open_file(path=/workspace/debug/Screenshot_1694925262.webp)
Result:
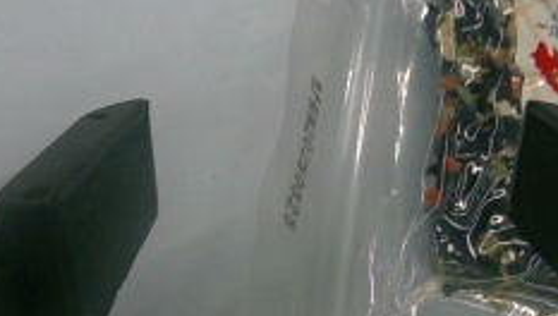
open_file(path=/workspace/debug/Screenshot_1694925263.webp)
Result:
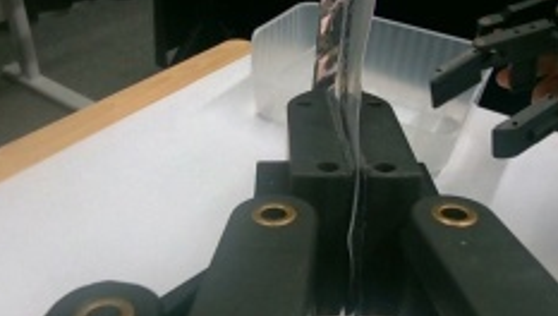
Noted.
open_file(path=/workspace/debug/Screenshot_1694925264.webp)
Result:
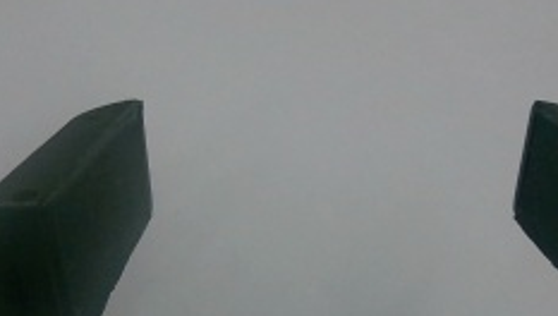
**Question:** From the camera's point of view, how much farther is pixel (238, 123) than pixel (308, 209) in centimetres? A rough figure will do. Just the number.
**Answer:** 3

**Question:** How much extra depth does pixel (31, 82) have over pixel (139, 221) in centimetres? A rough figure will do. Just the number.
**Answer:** 14

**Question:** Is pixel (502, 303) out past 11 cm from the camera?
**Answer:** Yes

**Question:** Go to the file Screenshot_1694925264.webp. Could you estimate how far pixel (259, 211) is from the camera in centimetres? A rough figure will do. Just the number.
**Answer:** 19

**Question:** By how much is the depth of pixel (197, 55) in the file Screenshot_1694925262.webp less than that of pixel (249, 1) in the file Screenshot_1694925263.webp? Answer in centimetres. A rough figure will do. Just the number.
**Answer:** 121

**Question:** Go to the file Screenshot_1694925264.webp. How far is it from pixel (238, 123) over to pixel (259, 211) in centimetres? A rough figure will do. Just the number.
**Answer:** 5

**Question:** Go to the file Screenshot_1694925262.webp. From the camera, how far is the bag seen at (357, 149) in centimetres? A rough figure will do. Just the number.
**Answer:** 15

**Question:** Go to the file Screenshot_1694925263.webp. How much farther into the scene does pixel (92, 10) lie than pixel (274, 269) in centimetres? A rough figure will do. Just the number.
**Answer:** 242

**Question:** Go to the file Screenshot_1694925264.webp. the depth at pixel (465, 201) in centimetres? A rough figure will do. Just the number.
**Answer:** 20

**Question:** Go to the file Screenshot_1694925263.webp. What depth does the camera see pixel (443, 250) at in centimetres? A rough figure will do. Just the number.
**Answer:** 7

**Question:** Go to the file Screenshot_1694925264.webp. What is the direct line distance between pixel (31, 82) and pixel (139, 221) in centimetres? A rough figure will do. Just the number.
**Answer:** 17

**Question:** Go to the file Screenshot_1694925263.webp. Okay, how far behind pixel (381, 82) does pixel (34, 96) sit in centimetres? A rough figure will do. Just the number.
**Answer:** 121

